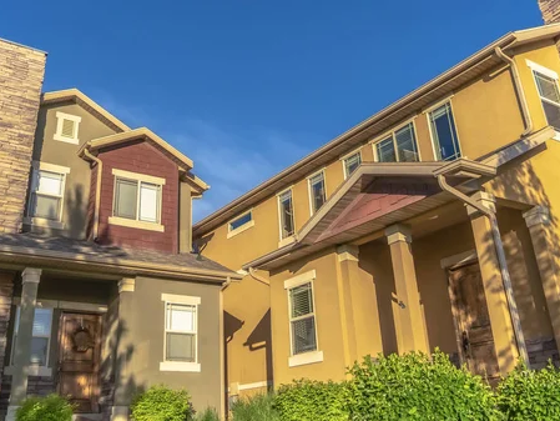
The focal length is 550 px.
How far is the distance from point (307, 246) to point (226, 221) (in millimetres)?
8706

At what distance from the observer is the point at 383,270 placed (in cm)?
1241

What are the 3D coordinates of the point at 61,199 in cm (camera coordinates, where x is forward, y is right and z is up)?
(1459, -596, 31)

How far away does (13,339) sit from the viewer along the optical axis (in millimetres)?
12334

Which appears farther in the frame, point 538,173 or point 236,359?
point 236,359

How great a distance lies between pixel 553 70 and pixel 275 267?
25.7 feet

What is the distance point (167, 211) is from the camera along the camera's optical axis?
51.5ft

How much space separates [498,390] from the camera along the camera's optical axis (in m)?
6.99

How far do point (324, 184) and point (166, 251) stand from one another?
5005 millimetres

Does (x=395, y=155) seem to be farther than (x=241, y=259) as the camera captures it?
No

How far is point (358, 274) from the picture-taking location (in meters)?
11.8

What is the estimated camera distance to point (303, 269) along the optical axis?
12.6 metres

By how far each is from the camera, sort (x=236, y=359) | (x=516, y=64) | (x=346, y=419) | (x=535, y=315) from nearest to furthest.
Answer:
(x=346, y=419)
(x=535, y=315)
(x=516, y=64)
(x=236, y=359)

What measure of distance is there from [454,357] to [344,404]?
5.34 meters

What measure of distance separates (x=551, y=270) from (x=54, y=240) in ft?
35.7

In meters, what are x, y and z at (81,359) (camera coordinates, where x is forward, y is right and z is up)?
(13.29, -4.92, -3.69)

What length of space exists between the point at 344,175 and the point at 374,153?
3.88ft

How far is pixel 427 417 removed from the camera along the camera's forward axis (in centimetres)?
598

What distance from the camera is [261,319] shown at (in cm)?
1709

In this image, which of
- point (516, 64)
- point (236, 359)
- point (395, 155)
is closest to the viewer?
point (516, 64)

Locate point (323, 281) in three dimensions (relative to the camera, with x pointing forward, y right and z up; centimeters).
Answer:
(1190, 94, -154)

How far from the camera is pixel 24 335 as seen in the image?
11.3 m

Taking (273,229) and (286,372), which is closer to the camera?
(286,372)
